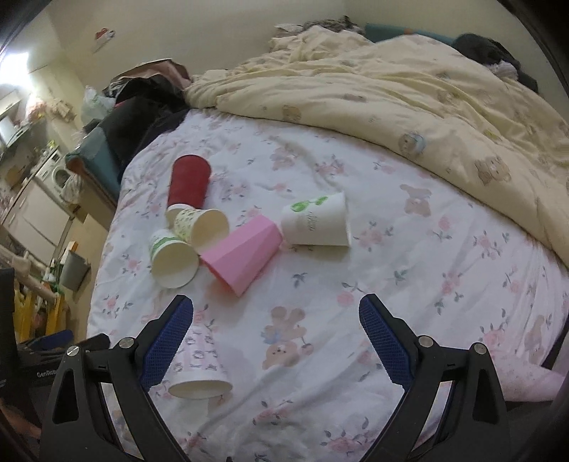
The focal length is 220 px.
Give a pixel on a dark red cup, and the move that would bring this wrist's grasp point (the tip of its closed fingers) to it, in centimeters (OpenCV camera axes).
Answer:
(189, 183), offset (-16.1, -13.4, 24.4)

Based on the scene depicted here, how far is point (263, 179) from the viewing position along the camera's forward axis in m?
0.408

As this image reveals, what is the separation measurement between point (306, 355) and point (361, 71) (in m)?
0.791

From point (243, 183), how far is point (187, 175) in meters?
0.110

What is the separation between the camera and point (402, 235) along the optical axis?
10.08 inches

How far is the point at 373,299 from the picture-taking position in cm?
10.5

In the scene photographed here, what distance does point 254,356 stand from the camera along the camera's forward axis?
0.225 meters

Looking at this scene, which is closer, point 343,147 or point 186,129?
point 343,147

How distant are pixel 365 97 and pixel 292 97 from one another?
6.73 inches

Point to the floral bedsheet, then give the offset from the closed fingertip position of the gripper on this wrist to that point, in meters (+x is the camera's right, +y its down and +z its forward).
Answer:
[409,270], offset (0.161, 0.005, 0.099)

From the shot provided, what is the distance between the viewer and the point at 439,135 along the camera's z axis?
26.2 centimetres

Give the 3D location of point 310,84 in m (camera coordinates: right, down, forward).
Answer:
(0.088, -0.383, 0.451)

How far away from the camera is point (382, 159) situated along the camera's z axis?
0.338 m

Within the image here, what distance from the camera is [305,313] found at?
244 mm

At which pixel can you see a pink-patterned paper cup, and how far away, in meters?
[201, 366], 0.179 meters

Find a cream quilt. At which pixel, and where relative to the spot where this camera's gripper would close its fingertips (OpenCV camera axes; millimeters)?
(409, 92), offset (323, -386, 243)

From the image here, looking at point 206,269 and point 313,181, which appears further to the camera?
point 313,181

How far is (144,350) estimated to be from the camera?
0.216ft

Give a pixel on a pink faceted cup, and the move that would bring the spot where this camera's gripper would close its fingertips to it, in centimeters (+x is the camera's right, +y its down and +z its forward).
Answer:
[245, 254], offset (-3.7, -1.5, 12.8)

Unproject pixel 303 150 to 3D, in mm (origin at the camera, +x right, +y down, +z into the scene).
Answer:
(54, -169, 407)

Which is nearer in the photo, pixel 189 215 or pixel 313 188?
pixel 189 215

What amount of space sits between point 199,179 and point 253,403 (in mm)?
374
